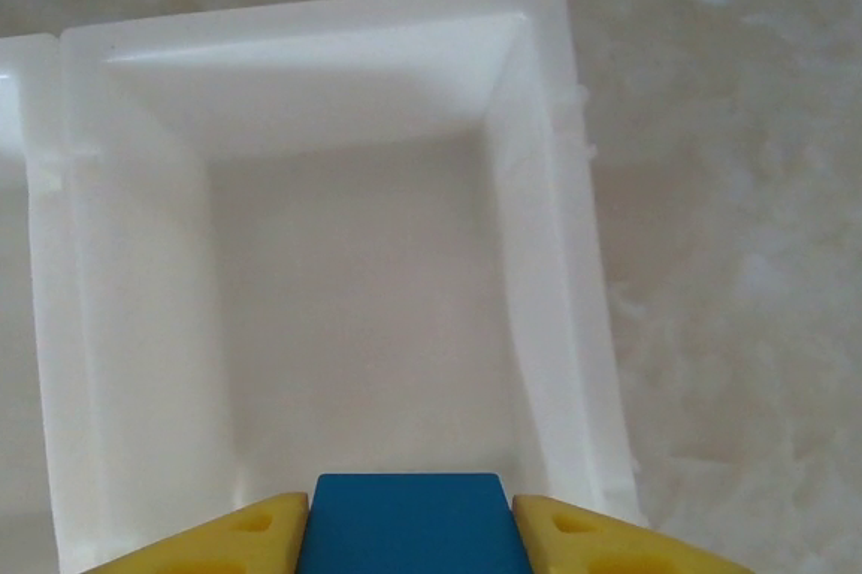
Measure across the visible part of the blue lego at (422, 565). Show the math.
Real size ≈ 2.8 cm
Endpoints: (299, 565), (529, 565)
Size in pixels = 529 - 299 = 230 px
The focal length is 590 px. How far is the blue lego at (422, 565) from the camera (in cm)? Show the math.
Depth = focal length * real size / size in pixels = 590 * 2.8 / 230 = 7.2 cm
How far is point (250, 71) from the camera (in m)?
0.149
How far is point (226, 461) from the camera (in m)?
0.200
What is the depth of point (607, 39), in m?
0.219
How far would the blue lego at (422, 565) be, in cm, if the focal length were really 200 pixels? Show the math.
Depth = focal length * real size / size in pixels = 200 * 2.8 / 230 = 2.4 cm
